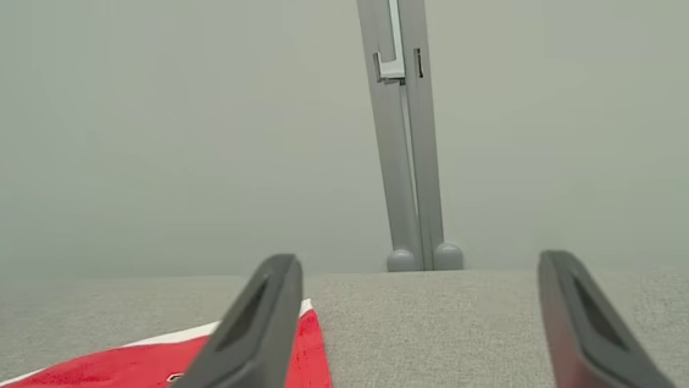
The range from the camera to the surface at (393, 348) is 14.2 inches.
The estimated depth of the surface at (178, 298) from the camera is 18.2 inches.
Taking the surface at (527, 311) as the reference, the surface at (290, 209) is farther away by 14.2 inches.
In this image, the depth of the surface at (26, 208) is roughly 31.5 inches.
The surface at (50, 140) is at a depth of 29.8 inches.
The camera is separated from the surface at (98, 216) by 31.0 inches.
The actual distance between the surface at (178, 298) and the surface at (393, 348) is close to 7.3 inches.
Measured point to point, the surface at (26, 208) and the surface at (290, 209) are 13.6 inches apart.
